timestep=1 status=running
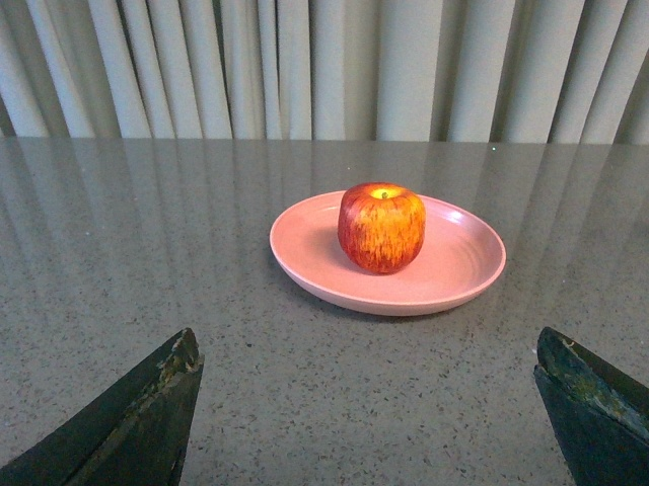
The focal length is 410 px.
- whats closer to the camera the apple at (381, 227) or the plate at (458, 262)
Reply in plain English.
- The apple is closer.
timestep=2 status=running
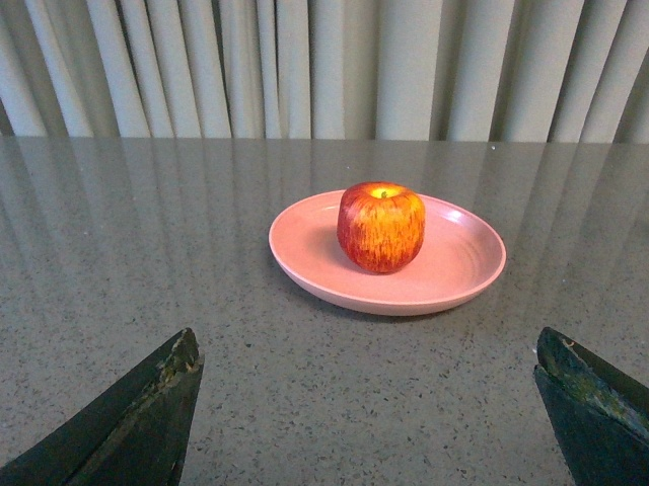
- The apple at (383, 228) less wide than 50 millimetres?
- No.
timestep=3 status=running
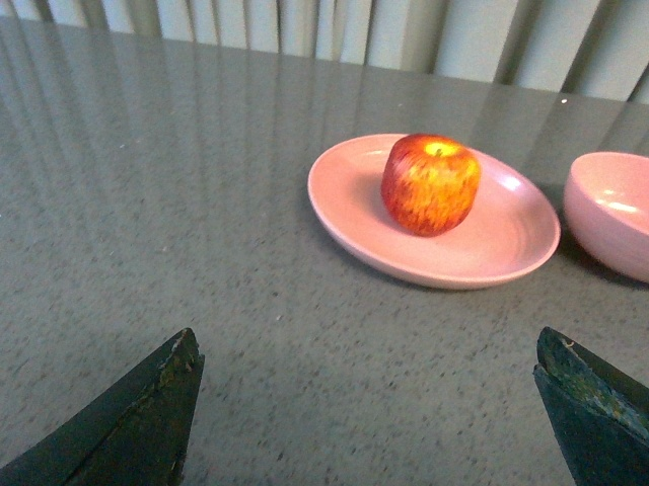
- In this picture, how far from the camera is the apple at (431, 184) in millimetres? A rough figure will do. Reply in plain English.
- Estimated at 271 millimetres.
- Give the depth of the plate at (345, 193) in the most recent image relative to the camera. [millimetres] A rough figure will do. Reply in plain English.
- Estimated at 340 millimetres.
